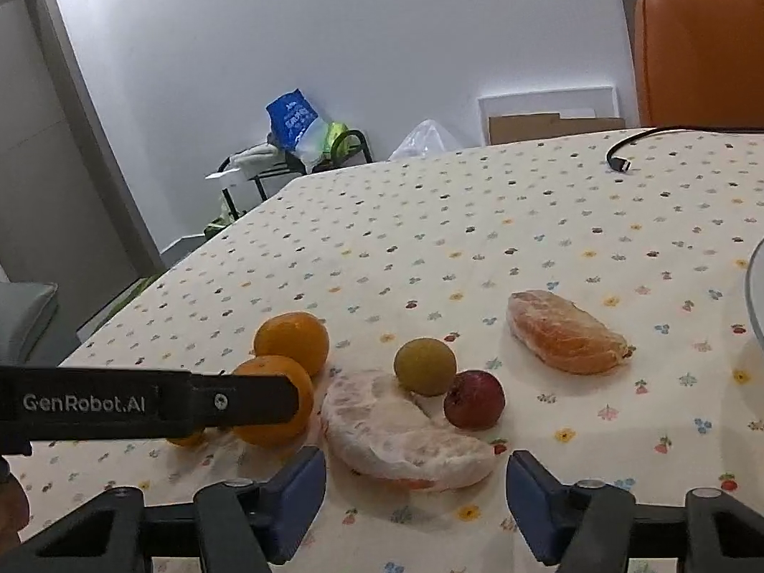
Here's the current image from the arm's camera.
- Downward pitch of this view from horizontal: 27°
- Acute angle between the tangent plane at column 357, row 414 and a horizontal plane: 18°
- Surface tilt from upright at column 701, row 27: 28°
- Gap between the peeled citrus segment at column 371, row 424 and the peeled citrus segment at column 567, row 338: 1.9 in
